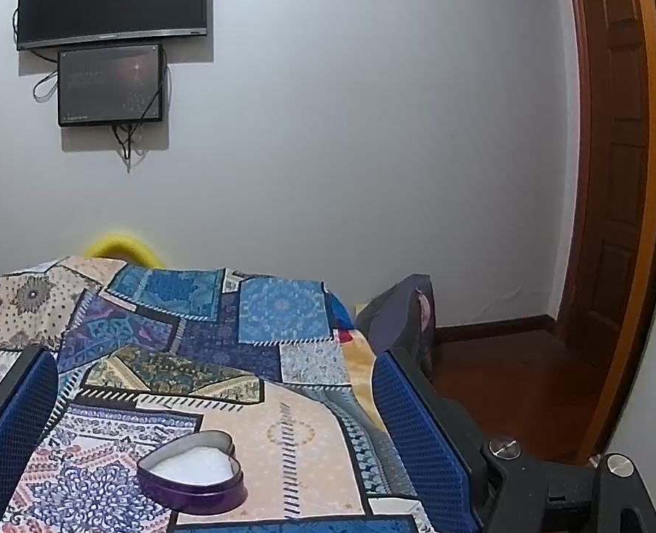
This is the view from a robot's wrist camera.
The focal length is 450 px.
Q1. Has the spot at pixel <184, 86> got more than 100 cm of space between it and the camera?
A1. Yes

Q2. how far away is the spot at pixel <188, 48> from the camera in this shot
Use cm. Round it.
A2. ~146 cm

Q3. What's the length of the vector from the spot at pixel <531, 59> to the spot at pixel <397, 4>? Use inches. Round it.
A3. ~28 in

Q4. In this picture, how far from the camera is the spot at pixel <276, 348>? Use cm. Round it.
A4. ~90 cm

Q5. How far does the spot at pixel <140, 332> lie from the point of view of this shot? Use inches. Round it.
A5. ~32 in

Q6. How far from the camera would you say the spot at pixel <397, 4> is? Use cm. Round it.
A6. ~161 cm

